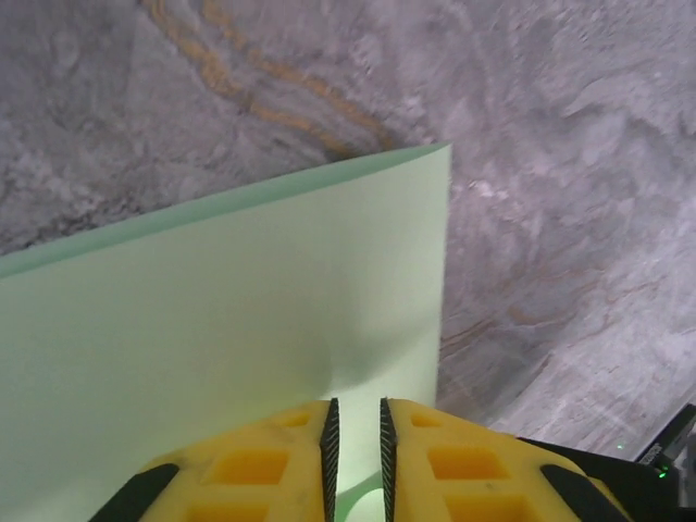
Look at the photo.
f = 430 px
<question>Would you need to slide right to line up with the paper near (218, 315)?</question>
<answer>No.</answer>
<question>Up-down offset from the TCP line to the paper near (218, 315), per the wrist camera?</question>
<answer>Up by 3.2 cm.</answer>
